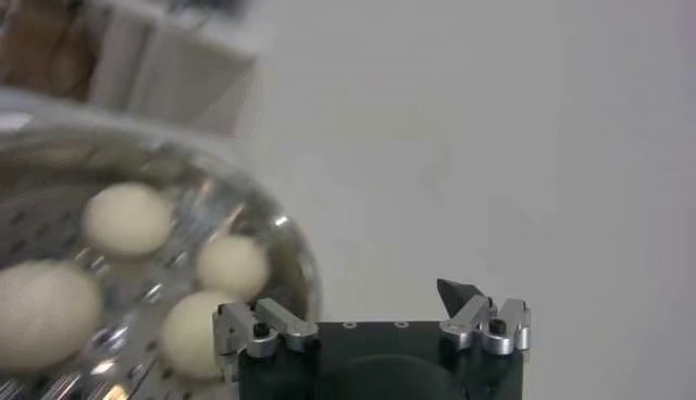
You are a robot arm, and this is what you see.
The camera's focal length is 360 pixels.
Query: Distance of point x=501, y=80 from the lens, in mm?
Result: about 475 millimetres
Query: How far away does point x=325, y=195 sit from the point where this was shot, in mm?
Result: about 649 millimetres
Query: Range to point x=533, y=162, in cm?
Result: about 43.8 centimetres
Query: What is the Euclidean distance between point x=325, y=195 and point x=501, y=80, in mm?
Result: about 335 millimetres
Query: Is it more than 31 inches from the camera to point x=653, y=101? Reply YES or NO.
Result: NO
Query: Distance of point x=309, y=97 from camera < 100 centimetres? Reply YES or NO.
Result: YES
